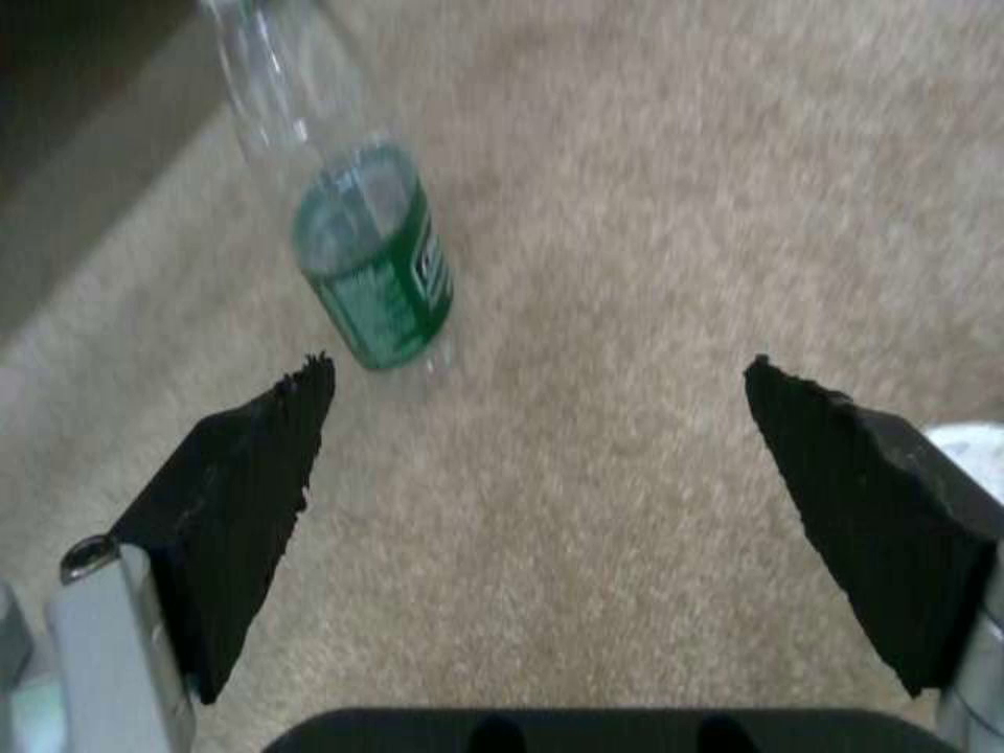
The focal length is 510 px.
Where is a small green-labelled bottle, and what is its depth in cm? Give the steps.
Position in the image: (315, 132)
Edge pixels: (270, 198), (397, 138)
Size in pixels = √((397 − 270)² + (198 − 138)²) = 140 px
Actual size ≈ 5.5 cm
Depth = focal length × actual size / size in pixels = 510 × 5.5 / 140 = 20.0 cm
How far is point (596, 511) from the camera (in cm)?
22.9
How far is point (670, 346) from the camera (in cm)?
25.4
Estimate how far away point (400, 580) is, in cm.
24.3
